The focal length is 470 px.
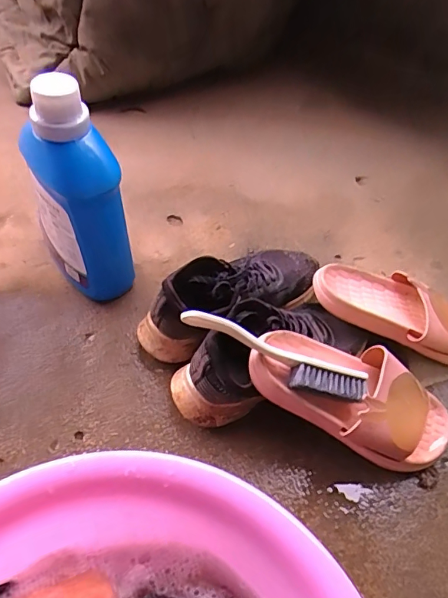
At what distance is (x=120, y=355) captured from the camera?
58.6cm

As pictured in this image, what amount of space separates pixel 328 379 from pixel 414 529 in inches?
7.02

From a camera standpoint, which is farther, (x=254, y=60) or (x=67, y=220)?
(x=254, y=60)

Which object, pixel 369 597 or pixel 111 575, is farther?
pixel 369 597

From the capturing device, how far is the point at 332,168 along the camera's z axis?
87.2cm

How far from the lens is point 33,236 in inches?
27.73

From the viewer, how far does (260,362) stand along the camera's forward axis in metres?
0.48

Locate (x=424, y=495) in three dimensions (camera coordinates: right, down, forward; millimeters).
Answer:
(213, 208, 499)

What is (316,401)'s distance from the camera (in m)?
0.48

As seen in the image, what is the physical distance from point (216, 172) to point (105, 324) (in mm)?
363

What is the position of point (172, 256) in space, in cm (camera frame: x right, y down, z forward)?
(-7.7, -6.4, 70.3)

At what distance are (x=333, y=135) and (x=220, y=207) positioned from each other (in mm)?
346

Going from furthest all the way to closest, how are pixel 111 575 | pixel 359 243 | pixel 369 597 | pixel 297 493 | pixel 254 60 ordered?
1. pixel 254 60
2. pixel 359 243
3. pixel 297 493
4. pixel 369 597
5. pixel 111 575

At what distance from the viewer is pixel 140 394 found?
21.79 inches

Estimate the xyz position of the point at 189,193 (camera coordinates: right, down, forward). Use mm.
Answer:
(-59, -182, 808)

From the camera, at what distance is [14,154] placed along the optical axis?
83.5 centimetres

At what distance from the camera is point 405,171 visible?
0.91 m

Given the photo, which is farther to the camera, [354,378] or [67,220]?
[67,220]

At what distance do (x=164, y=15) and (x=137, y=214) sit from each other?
1.414ft

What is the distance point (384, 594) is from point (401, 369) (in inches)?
8.45

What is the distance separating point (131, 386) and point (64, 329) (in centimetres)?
12.3

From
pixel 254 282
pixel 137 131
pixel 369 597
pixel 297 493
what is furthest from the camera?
pixel 137 131

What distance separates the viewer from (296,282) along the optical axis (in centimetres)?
63.0
